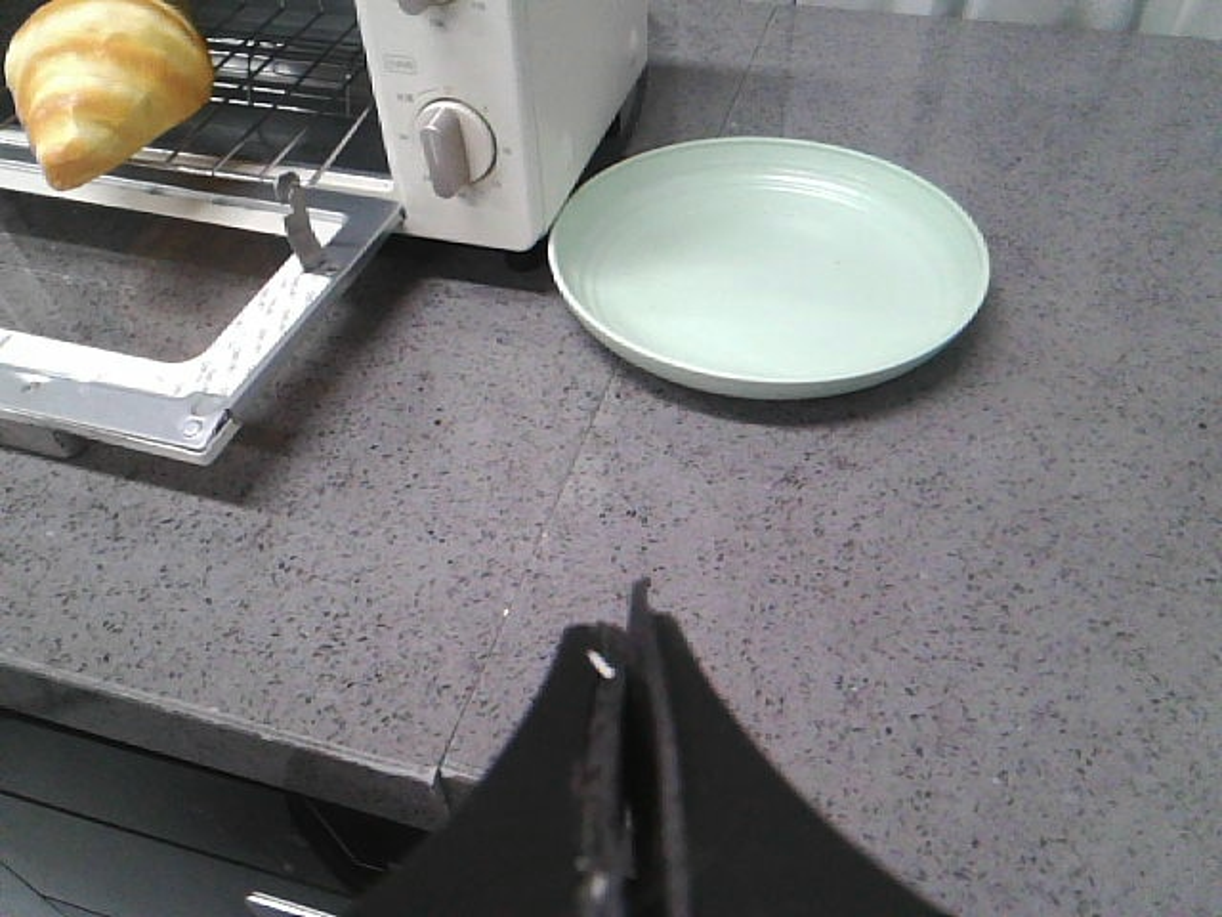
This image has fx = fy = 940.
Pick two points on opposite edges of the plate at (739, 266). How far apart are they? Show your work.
Real size ≈ 19.0 cm
Edge pixels: (552, 268), (988, 268)
Apparent size = 988 - 552 = 436 px
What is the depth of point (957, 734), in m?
0.285
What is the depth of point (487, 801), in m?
0.076
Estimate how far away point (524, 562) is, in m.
0.335
